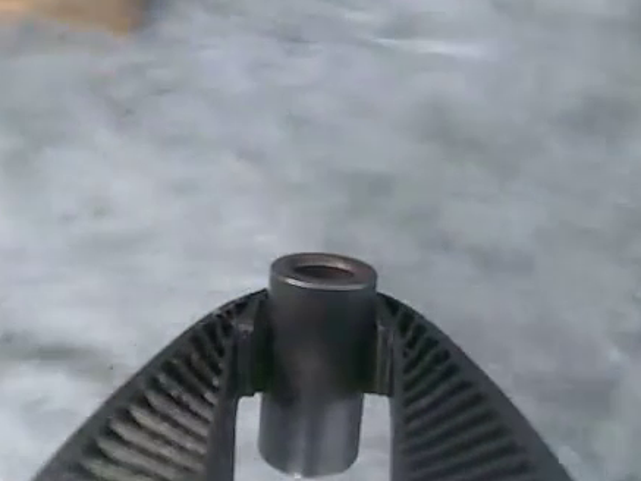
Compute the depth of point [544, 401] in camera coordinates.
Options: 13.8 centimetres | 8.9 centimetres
13.8 centimetres
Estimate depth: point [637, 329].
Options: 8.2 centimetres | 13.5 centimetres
13.5 centimetres
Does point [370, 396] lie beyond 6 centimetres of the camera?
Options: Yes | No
Yes
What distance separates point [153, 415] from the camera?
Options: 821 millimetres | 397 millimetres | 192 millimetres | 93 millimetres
93 millimetres
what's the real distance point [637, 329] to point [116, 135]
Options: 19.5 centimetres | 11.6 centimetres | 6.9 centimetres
11.6 centimetres
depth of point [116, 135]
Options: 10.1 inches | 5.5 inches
5.5 inches
